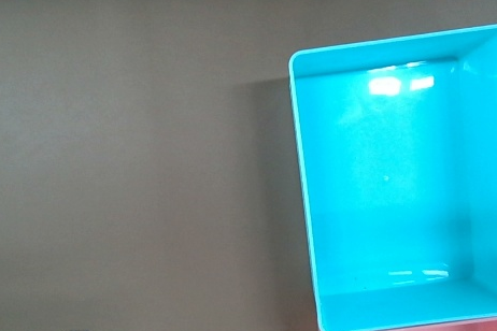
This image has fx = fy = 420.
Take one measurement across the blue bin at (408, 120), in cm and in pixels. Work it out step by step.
True size: about 32.1 cm
Edges: (400, 38), (432, 322)
Size in the image = sqrt((432 - 400)^2 + (322 - 38)^2) = 286 px
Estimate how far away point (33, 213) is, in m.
0.564
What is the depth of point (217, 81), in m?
0.542
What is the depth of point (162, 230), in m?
0.563
